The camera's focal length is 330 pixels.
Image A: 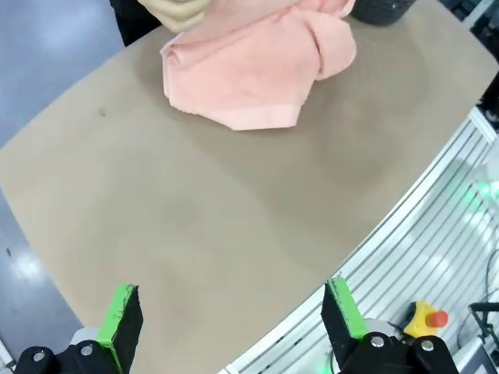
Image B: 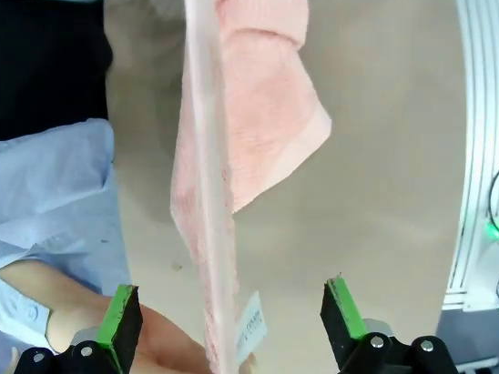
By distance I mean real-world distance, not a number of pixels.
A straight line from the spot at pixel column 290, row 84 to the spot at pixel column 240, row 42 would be 8.7cm long.
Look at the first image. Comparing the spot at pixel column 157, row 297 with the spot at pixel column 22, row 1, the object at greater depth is the spot at pixel column 22, row 1.
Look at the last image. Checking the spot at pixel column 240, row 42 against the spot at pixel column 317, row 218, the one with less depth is the spot at pixel column 240, row 42.
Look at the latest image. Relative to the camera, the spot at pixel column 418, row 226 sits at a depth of 49.4cm.
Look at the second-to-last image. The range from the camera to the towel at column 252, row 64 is 57.4cm.
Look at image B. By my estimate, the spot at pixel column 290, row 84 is 41.9cm from the camera.
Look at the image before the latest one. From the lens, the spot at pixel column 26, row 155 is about 54.0cm away.
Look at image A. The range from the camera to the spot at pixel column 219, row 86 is 57.3cm.
